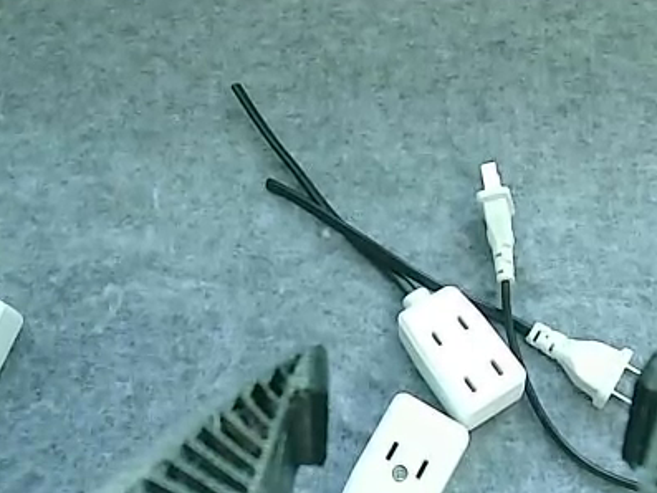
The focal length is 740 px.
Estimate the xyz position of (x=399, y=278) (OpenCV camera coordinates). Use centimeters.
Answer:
(2.9, 1.3, 30.0)

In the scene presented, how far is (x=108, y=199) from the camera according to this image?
0.32m

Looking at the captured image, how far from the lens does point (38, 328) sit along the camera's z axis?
11.56 inches

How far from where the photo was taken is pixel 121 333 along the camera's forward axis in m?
0.29

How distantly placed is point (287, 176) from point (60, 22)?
0.14 meters

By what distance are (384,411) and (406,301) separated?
0.04m

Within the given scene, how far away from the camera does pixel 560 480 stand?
26.8cm

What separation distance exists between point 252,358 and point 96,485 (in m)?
0.07

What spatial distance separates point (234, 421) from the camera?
0.348 feet

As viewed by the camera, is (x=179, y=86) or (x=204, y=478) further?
(x=179, y=86)

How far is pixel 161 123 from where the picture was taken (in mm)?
334

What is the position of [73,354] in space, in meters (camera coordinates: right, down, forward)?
(-0.094, 0.040, 0.289)

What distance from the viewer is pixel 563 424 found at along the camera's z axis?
0.28 m

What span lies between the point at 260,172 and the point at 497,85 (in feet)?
0.39

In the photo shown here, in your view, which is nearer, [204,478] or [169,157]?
[204,478]

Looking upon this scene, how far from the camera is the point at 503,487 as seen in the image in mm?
268

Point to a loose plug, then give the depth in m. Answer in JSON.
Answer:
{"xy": [581, 364], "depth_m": 0.276}
